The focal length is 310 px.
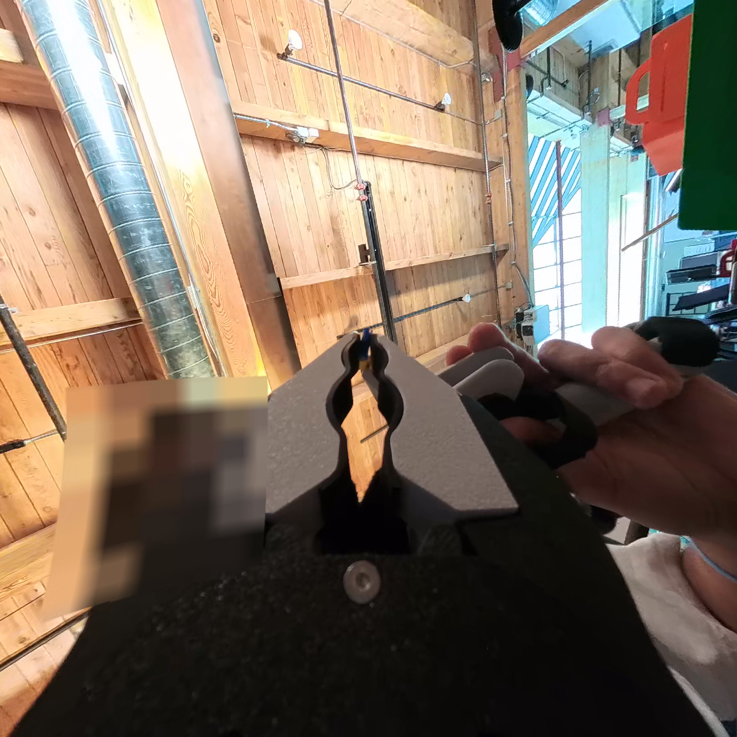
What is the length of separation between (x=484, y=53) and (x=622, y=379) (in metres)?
6.029

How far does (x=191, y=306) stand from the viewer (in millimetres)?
1704

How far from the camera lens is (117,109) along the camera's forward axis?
141.6 cm

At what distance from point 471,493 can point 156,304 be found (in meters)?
1.898

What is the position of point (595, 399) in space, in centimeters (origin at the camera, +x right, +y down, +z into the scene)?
(11.6, 1.6, 15.9)

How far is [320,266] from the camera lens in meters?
3.079

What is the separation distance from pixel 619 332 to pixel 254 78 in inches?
139.14

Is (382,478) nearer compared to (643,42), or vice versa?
(382,478)

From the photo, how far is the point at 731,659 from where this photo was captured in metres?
0.224

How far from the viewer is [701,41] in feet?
0.834

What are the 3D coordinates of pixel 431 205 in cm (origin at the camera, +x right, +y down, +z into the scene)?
(83.7, -217.4, 412.5)

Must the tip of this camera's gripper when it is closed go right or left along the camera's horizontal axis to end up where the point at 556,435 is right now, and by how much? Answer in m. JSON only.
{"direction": "right", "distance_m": 0.090}

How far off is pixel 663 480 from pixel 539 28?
6.238m

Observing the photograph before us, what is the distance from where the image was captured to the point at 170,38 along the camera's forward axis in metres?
1.709

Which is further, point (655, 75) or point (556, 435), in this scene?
point (655, 75)

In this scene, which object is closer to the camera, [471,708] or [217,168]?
[471,708]

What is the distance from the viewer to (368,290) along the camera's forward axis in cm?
352.6

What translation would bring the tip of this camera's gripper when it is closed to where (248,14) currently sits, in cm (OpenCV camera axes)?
(-96.7, -283.0, 233.5)

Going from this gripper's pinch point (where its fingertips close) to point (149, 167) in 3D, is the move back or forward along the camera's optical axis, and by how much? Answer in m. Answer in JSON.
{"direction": "forward", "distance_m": 1.655}

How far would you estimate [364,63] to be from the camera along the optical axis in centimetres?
324.7

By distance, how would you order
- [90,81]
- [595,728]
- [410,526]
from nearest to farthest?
[595,728], [410,526], [90,81]

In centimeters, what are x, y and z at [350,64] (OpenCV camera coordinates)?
(-18.5, -308.4, 313.9)

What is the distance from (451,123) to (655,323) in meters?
5.421

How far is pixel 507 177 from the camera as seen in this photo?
4657 mm

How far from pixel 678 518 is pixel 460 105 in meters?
5.795

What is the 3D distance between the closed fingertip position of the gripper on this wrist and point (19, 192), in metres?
2.765

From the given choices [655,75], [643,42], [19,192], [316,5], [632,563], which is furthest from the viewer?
[643,42]
